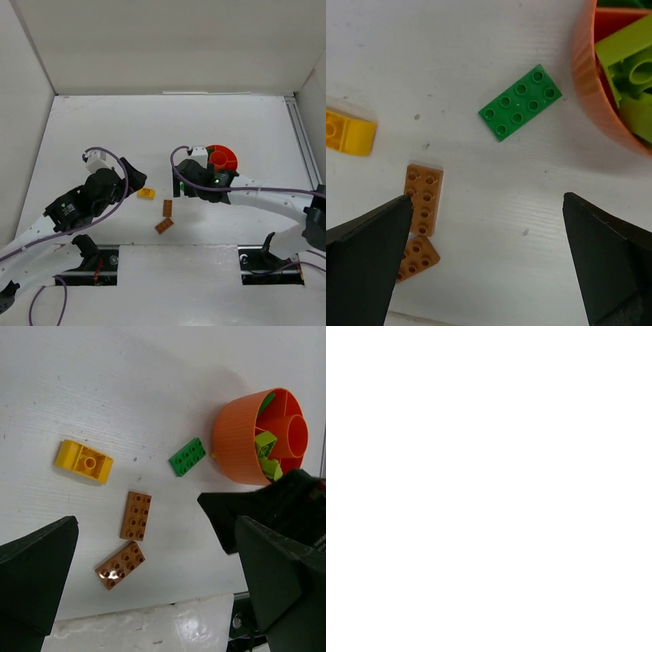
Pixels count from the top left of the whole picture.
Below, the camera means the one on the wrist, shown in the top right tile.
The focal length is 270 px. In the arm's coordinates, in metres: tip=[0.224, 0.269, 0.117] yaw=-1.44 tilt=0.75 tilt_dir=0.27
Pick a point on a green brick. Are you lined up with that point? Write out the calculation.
Green brick: pixel (520, 102)
Spot straight below the gripper: (504, 173)
Error right in the picture ≈ 0.016 m
Error up in the picture ≈ 0.060 m
Picture right, in the arm's axes = (cos(yaw), sin(yaw)) = (cos(-1.44), sin(-1.44)) = (0.130, -0.991)
Picture up, in the arm's axes = (-sin(yaw), cos(yaw)) = (0.991, 0.130)
Move = error right × picture right + error up × picture up = 0.016 × (0.130, -0.991) + 0.060 × (0.991, 0.130) = (0.062, -0.008) m
Goal = tip + move = (0.224, 0.269) + (0.062, -0.008) = (0.286, 0.261) m
Length of the move = √(0.062² + (-0.008)²) = 0.063 m
Lined up (within 0.02 m)? 0.063 ≥ 0.02, so no
